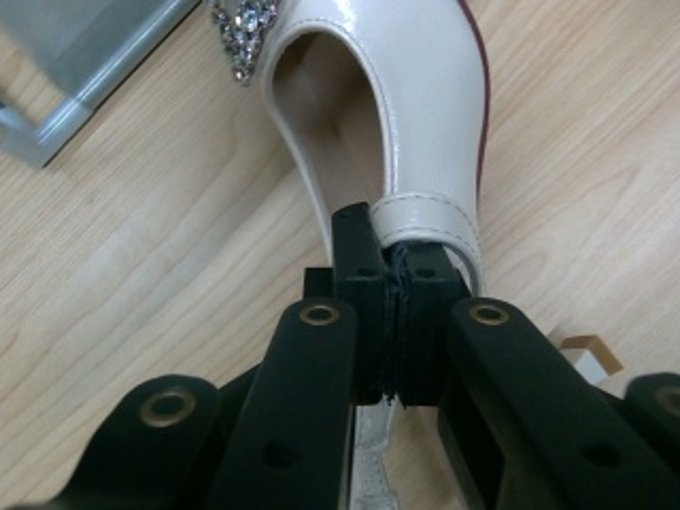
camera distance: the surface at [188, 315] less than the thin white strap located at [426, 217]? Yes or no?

no

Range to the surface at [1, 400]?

200 mm

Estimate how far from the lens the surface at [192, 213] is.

197 mm

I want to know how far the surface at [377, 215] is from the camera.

113 mm

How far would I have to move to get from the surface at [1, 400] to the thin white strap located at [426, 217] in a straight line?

205 mm

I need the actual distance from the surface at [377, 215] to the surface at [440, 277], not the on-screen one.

30 mm

